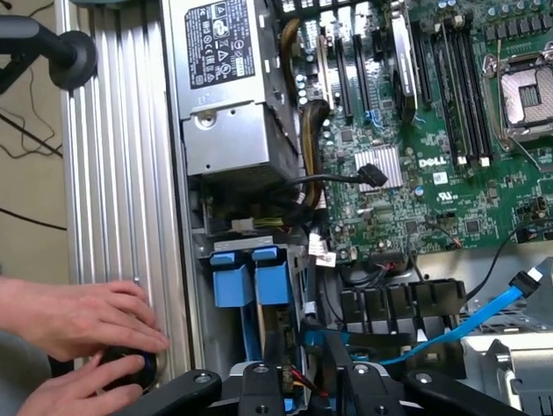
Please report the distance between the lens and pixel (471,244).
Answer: About 349 mm.
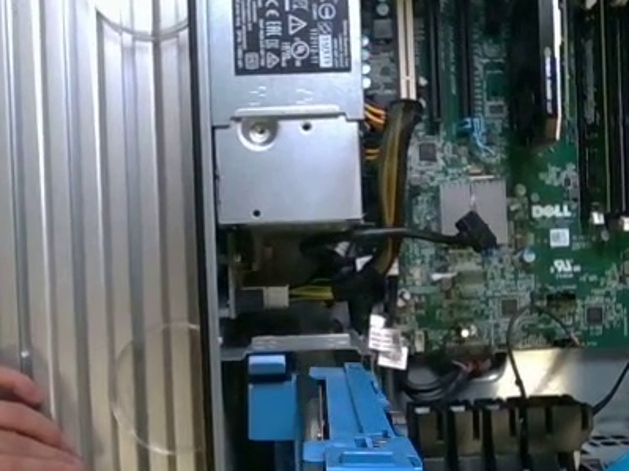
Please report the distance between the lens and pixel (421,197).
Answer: About 421 mm.
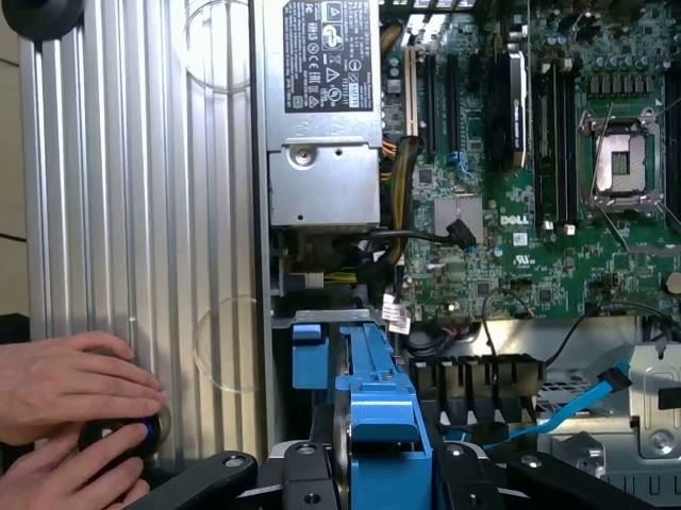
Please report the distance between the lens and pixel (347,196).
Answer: About 241 mm.
